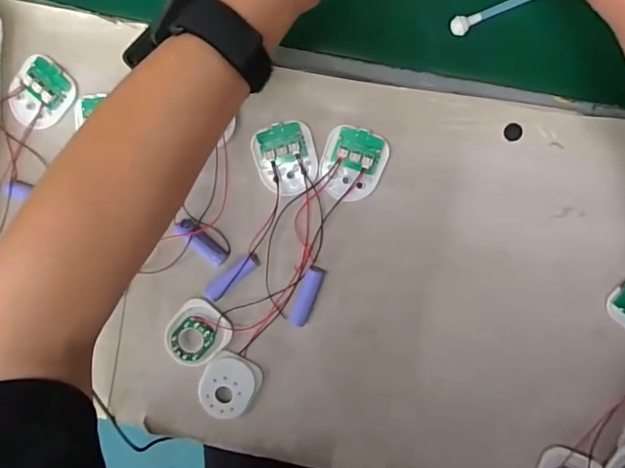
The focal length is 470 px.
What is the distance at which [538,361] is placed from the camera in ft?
1.328

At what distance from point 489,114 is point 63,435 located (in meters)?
0.346

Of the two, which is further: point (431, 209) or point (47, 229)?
point (431, 209)

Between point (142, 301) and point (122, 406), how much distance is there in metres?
0.102

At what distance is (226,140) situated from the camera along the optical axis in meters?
0.374

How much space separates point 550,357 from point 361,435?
17.2cm

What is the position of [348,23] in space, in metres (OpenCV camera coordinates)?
(0.029, -0.172, 0.379)

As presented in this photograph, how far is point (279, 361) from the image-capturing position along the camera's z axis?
0.412 m

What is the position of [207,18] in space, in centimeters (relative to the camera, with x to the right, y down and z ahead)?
(-5.6, -11.6, 24.7)

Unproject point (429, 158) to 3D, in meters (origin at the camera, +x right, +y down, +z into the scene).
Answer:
(0.090, -0.058, 0.363)

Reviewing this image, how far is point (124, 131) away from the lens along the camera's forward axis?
24.4 centimetres

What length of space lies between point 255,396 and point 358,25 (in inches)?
12.78

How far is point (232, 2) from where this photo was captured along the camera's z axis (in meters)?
0.253

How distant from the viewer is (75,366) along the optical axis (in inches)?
9.81

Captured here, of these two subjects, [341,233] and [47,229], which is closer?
[47,229]

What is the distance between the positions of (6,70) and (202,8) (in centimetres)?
24.2

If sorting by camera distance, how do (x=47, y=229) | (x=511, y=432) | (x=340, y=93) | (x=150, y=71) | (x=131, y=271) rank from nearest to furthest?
(x=47, y=229), (x=150, y=71), (x=131, y=271), (x=340, y=93), (x=511, y=432)

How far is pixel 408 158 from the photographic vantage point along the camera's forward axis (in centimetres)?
36.7

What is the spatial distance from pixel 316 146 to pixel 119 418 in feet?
0.991

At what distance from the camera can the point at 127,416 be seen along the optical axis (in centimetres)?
42.9

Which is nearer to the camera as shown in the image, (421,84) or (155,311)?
(421,84)

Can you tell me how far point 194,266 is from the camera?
0.396 metres

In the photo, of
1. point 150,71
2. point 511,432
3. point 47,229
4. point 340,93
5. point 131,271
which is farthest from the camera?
point 511,432
